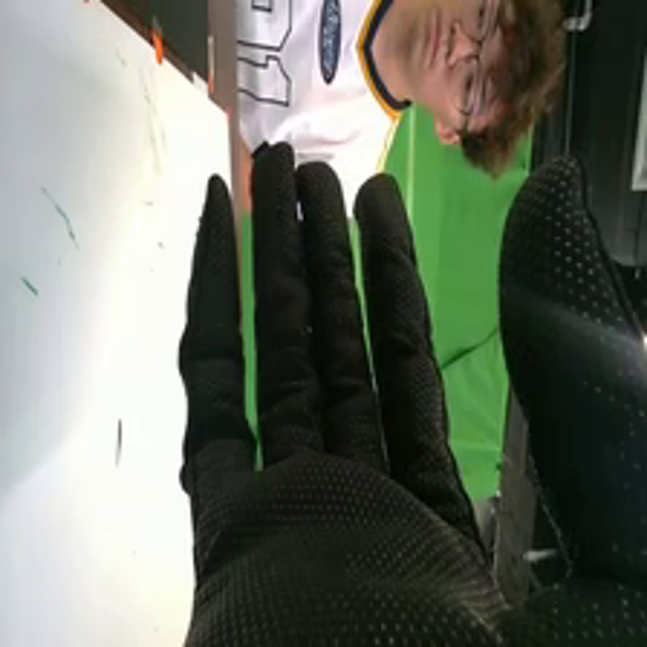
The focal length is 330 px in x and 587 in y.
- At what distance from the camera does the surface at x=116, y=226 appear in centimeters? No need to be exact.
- ~21 centimeters
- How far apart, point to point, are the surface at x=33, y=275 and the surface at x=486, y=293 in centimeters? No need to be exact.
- ~145 centimeters
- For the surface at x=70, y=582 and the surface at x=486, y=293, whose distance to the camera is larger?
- the surface at x=486, y=293
